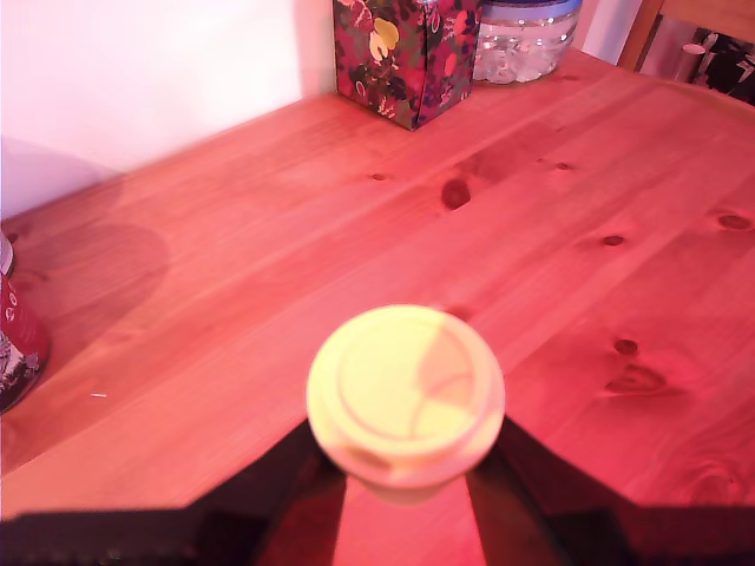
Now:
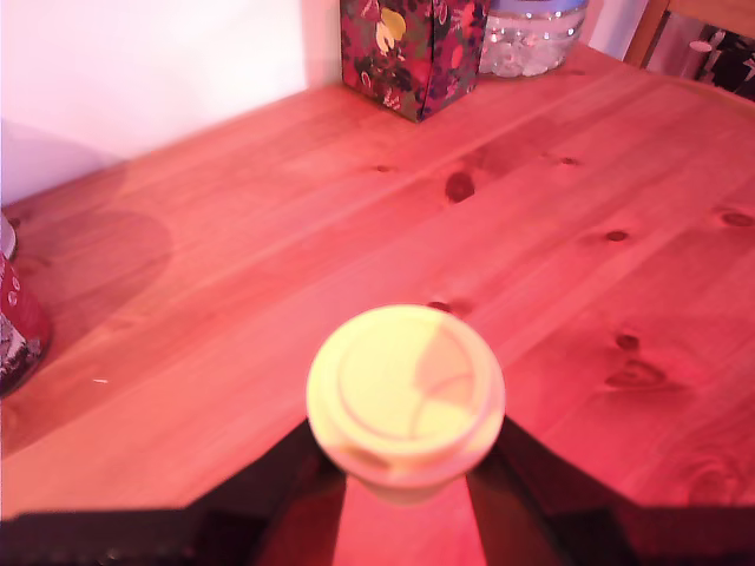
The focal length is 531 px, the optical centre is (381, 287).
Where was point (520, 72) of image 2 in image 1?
[514, 78]
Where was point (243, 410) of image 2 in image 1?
[243, 423]
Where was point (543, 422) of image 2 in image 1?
[543, 429]
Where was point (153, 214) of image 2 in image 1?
[150, 226]
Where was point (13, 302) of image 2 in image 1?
[10, 318]
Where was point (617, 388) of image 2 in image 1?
[617, 393]
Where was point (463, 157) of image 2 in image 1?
[458, 164]
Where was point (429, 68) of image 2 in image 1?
[423, 77]
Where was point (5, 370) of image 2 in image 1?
[3, 386]
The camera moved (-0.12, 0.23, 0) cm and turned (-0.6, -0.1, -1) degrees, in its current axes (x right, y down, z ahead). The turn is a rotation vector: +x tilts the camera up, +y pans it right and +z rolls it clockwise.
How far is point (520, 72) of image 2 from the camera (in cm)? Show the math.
In image 1: (514, 78)
Lens distortion: small
Without the rotation = (514, 78) rotated by (0.6, 0.1, 1) degrees = (519, 74)
Parallax in y = 74 - 72 = 2 px, too small to triangulate
Estimated depth ≈ 61.6 cm
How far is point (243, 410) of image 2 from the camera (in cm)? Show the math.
In image 1: (243, 423)
Lens distortion: small
Without the rotation = (243, 423) rotated by (0.6, 0.1, 1) degrees = (242, 415)
Parallax in y = 415 - 410 = 5 px, too small to triangulate
Estimated depth ≈ 33.5 cm
